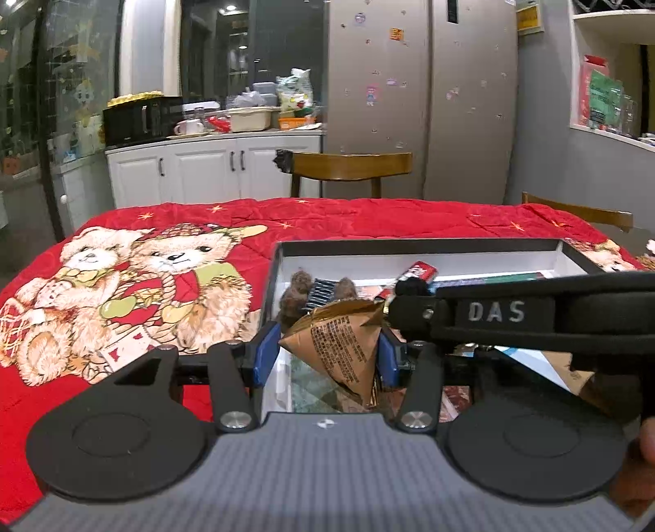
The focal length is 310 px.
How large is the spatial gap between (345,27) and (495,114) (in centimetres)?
79.1

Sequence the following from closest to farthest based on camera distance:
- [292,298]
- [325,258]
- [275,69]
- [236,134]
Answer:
1. [292,298]
2. [325,258]
3. [236,134]
4. [275,69]

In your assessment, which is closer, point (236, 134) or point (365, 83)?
point (365, 83)

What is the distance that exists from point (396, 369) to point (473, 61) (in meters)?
1.479

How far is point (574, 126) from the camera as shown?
2.870ft

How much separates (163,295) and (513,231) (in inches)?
17.84

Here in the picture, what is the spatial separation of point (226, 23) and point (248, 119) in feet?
2.908

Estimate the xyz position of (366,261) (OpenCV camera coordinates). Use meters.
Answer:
(0.034, 0.004, 0.269)

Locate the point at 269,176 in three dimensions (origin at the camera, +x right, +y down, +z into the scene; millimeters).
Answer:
(-317, -448, 1638)

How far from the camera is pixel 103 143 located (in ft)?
5.098

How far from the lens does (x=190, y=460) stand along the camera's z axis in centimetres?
4.4

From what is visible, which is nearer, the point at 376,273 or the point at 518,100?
the point at 376,273

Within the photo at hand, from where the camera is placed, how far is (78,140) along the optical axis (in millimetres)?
1330

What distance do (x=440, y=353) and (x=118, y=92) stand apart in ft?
8.085

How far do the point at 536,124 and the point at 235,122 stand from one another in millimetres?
1600

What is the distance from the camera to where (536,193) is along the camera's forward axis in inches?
46.84

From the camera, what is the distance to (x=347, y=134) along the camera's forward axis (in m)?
1.224

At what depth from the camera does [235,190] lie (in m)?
1.660

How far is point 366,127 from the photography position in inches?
47.73

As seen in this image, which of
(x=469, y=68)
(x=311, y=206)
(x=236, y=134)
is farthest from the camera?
(x=236, y=134)

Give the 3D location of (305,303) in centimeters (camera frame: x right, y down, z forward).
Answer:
(-1.4, 3.0, 19.3)

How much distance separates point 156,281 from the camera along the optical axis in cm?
26.8

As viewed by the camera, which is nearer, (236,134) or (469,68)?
(469,68)
